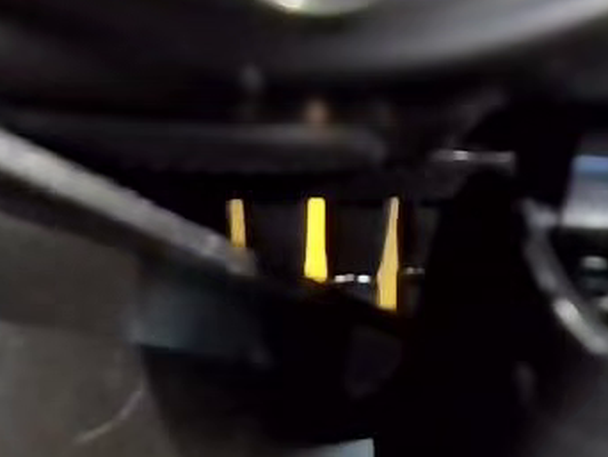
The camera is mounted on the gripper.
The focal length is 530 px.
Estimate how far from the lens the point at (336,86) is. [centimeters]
5.3 centimeters

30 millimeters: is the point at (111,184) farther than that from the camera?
yes

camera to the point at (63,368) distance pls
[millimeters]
72 millimeters

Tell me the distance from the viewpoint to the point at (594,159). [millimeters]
54 millimeters

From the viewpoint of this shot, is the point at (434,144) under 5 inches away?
yes

